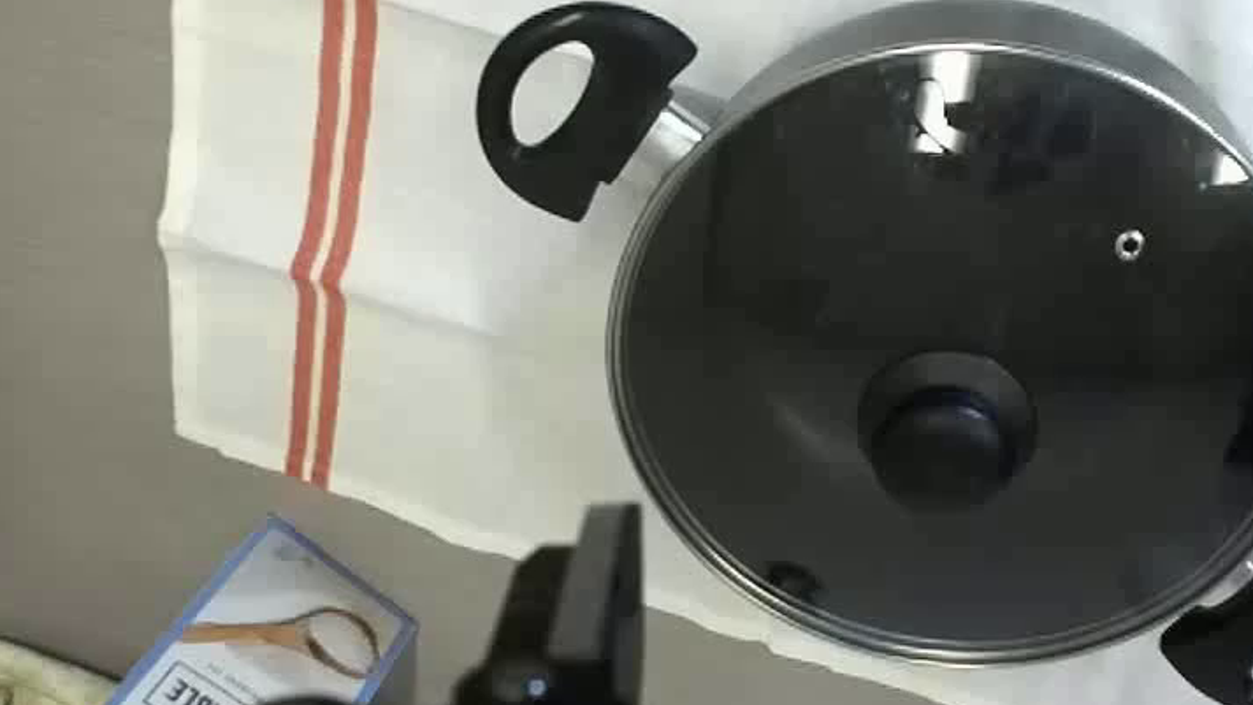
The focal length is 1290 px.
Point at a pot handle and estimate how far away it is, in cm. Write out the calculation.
Position in the image: (554, 171)
Opposite edges: (507, 186), (626, 7)
Apparent size = sqrt((626 - 507)^2 + (186 - 7)^2) = 215 px
Real size ≈ 7.6 cm
Depth = focal length * real size / apparent size = 1290 * 7.6 / 215 = 45.6 cm
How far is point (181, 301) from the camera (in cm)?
65.2
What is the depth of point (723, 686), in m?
0.708
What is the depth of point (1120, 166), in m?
0.395
